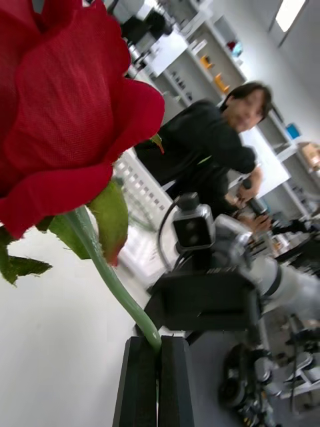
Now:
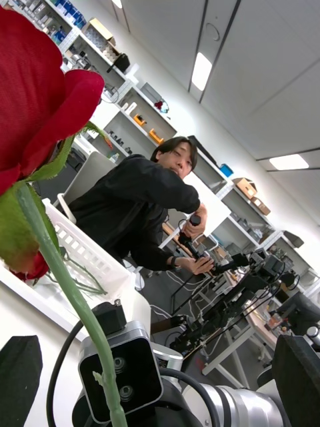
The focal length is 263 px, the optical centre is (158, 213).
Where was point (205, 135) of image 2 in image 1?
[277, 87]
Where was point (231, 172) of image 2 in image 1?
[298, 134]
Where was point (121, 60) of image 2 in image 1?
out of view
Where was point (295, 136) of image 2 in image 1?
out of view
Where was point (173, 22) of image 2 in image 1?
out of view
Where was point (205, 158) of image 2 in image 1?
[271, 115]
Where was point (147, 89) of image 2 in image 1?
[221, 24]
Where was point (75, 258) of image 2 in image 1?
[131, 191]
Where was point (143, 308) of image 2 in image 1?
hidden
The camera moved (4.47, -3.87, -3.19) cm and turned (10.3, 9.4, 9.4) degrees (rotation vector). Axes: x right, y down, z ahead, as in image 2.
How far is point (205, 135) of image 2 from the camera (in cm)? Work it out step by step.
Match in image 1: (277, 87)
Lens distortion: small
With the camera's turn undone = (277, 87) rotated by (-10.3, -9.4, -9.4) degrees = (207, 134)
Disparity in x = 207 - 205 = 2 px, too small to triangulate
Estimated depth: about 566.6 cm
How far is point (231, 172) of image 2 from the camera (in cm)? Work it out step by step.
Match in image 1: (298, 134)
Lens distortion: small
With the camera's turn undone = (298, 134) rotated by (-10.3, -9.4, -9.4) degrees = (233, 171)
Disparity in x = 233 - 231 = 2 px, too small to triangulate
Estimated depth: about 536.4 cm
